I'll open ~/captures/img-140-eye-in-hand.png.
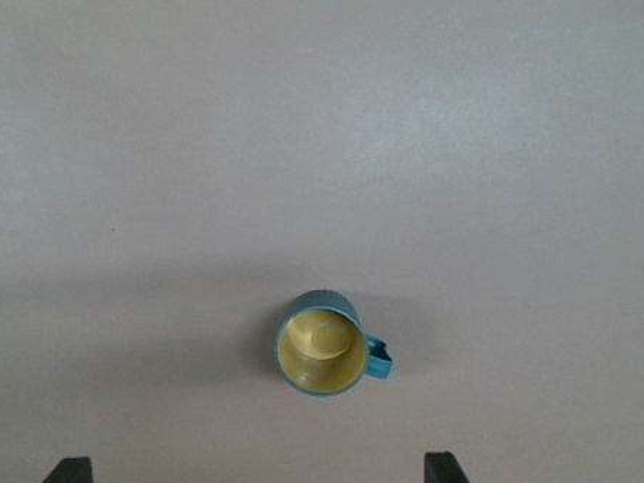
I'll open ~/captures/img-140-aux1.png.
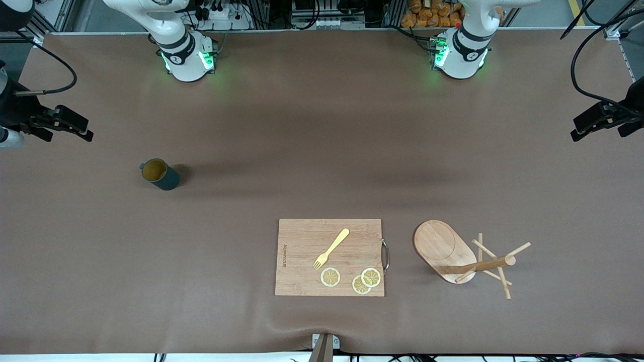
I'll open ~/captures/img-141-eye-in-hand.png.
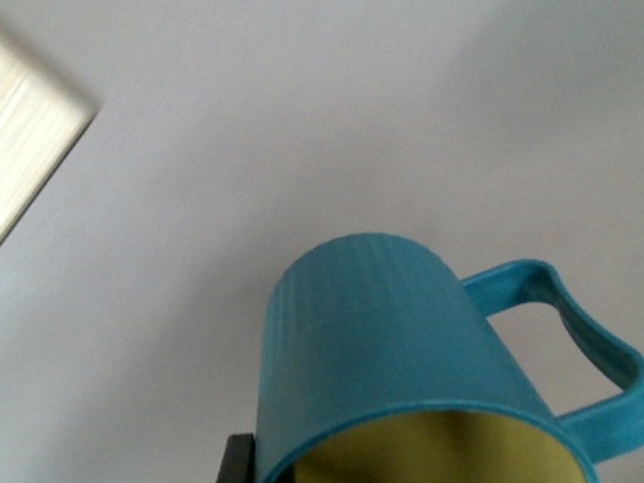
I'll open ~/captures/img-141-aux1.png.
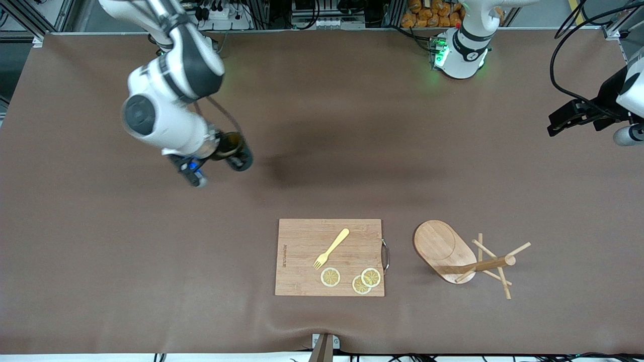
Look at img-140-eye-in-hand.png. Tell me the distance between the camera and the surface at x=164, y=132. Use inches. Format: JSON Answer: {"answer_in": 22.5}
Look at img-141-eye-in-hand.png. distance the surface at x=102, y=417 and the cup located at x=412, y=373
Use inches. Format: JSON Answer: {"answer_in": 15.2}
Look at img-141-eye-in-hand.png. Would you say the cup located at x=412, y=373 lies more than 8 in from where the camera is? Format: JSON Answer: {"answer": false}
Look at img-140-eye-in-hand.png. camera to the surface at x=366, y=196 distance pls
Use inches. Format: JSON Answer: {"answer_in": 22.7}
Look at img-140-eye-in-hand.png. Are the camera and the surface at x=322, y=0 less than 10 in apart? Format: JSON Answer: {"answer": false}
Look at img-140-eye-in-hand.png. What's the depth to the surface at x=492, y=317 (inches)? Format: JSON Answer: {"answer_in": 23.2}
